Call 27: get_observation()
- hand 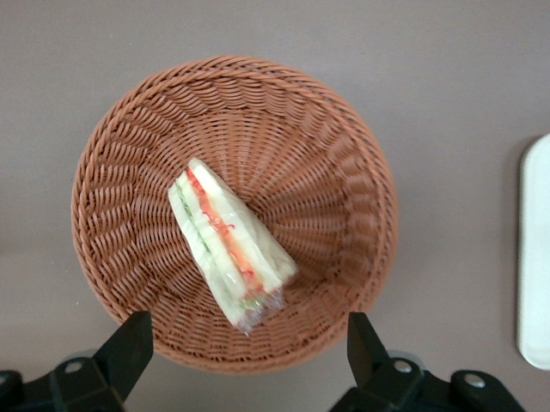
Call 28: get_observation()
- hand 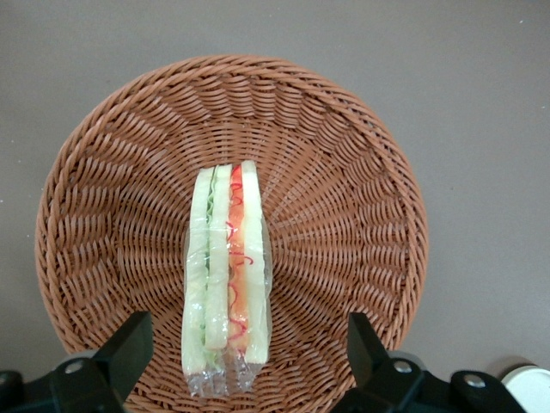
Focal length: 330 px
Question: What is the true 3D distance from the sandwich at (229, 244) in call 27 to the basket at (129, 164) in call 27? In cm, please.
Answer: 14.4 centimetres

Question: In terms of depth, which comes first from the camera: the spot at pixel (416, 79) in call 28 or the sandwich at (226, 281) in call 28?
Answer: the sandwich at (226, 281) in call 28

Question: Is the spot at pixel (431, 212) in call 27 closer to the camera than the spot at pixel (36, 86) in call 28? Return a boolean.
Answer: false

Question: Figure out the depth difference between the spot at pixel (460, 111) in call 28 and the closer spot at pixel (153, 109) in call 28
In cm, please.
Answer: 5.4 centimetres

